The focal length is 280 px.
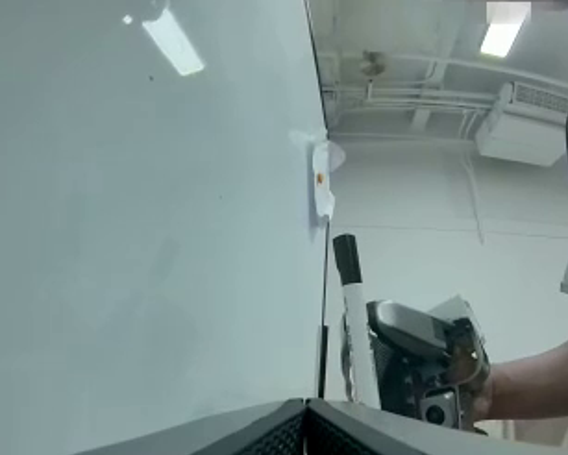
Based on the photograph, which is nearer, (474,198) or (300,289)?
(300,289)

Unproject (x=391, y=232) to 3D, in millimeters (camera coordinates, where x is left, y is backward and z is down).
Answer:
(-951, -2376, 31)

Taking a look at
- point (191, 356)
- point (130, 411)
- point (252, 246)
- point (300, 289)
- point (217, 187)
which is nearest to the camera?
point (130, 411)

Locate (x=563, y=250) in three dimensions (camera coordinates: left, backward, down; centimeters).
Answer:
(-272.5, -199.0, 15.6)

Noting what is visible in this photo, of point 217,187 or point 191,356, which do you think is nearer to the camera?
point 191,356

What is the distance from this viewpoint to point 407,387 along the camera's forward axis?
210mm

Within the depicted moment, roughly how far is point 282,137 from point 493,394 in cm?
40.1

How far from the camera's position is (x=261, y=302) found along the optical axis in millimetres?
285

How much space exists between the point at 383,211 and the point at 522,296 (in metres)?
1.500

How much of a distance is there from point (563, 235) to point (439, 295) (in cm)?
157.9

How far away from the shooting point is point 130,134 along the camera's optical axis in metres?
0.116

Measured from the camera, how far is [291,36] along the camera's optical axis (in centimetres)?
40.2

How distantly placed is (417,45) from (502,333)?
2461mm

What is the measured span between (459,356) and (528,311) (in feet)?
8.716

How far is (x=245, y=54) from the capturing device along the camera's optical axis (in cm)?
23.6

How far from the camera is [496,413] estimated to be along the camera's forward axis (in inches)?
8.71

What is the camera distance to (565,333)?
5.600 feet

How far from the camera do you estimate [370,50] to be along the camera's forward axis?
182.6 centimetres

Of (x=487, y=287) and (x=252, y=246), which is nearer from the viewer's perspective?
(x=252, y=246)

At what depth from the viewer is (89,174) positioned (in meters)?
0.097

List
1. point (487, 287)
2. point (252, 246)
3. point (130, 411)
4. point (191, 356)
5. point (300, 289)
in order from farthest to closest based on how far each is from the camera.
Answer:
point (487, 287), point (300, 289), point (252, 246), point (191, 356), point (130, 411)

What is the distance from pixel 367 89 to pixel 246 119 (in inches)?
91.61

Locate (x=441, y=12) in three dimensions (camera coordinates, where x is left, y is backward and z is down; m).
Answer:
(-1.069, -1.574, -1.571)
